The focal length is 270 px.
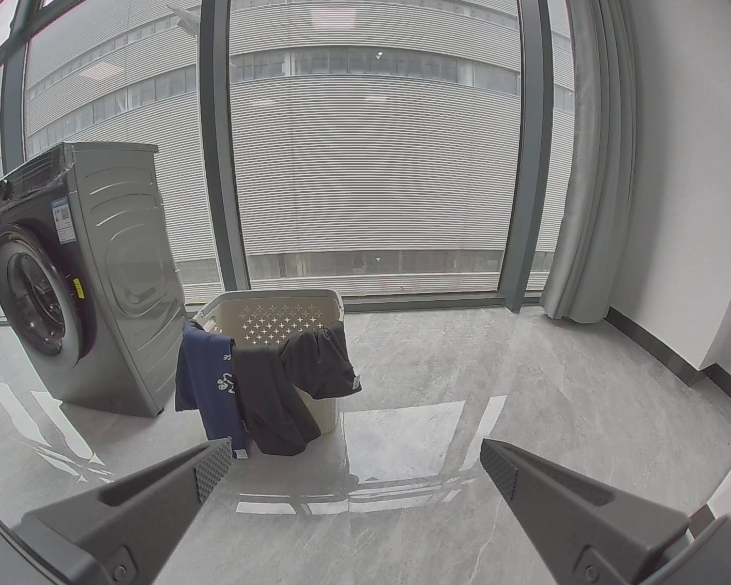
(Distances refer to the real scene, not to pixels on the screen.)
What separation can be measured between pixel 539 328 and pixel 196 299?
1842 mm

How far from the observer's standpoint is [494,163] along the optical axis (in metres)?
1.25

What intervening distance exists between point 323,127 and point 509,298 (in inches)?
51.56

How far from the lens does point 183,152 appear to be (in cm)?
101.8

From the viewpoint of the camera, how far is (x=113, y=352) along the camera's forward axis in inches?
21.63

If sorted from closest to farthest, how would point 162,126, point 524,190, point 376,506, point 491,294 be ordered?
point 376,506
point 162,126
point 524,190
point 491,294

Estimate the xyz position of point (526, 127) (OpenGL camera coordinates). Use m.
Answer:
(0.823, 0.844, -1.146)

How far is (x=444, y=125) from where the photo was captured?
1.15m

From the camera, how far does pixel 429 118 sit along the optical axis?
1134 mm

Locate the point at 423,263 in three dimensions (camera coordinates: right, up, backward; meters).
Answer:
(0.312, 0.154, -1.434)

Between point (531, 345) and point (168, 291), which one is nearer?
point (168, 291)

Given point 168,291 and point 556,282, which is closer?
point 168,291

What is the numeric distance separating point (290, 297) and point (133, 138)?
3.923 feet

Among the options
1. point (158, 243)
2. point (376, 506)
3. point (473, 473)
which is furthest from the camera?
point (158, 243)

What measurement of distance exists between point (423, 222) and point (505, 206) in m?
0.48

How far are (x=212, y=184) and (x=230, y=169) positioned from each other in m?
0.15

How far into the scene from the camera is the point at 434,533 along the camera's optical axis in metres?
0.45

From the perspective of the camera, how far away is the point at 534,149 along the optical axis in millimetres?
1116

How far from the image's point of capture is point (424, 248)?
1399mm

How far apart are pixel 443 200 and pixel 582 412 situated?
1.10 m

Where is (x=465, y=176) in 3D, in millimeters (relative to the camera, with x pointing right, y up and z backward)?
(503, 583, -1268)

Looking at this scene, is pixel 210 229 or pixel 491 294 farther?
pixel 491 294

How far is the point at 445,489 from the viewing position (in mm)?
549
